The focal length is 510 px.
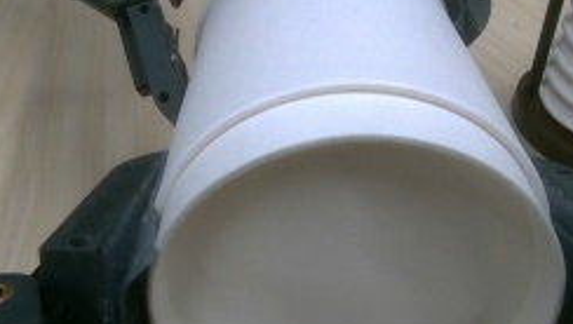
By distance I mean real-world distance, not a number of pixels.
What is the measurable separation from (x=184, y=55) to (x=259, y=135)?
0.268 m

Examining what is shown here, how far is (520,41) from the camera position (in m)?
0.346

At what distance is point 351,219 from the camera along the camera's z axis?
62mm

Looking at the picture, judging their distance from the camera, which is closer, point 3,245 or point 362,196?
point 362,196

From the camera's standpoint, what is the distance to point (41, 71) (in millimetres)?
293

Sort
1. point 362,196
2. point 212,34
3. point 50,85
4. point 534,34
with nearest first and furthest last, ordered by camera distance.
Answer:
1. point 362,196
2. point 212,34
3. point 50,85
4. point 534,34

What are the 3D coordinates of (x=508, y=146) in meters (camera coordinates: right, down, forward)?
(0.027, -0.002, 0.063)

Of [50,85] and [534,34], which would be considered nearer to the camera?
[50,85]

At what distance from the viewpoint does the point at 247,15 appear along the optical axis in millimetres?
87

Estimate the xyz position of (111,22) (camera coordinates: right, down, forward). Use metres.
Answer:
(-0.117, -0.093, 0.339)

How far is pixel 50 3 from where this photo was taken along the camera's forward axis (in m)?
0.357

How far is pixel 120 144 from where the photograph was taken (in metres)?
0.248

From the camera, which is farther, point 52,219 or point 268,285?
point 52,219

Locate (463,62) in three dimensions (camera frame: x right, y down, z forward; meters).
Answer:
(0.027, -0.015, 0.076)

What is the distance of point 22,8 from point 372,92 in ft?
1.187

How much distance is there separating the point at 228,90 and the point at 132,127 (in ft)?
0.658

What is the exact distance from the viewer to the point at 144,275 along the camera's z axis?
0.069 metres

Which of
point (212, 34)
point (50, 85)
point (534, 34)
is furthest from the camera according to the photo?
point (534, 34)

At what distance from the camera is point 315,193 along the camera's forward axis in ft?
0.199

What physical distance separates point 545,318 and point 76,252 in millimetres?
60

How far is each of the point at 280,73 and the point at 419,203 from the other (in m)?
0.024

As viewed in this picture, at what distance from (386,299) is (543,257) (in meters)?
0.021

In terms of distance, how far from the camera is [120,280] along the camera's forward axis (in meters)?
0.066
